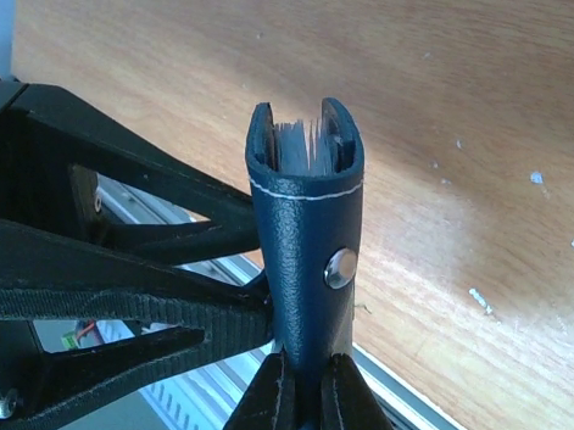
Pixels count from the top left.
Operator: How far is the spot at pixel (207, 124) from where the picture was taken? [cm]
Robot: 30.5
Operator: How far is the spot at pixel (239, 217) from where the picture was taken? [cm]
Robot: 14.5
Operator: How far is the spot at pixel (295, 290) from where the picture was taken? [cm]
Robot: 7.6
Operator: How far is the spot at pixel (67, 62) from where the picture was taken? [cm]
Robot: 43.0
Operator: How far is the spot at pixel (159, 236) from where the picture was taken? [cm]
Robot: 16.1
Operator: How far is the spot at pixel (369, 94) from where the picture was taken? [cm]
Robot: 22.1
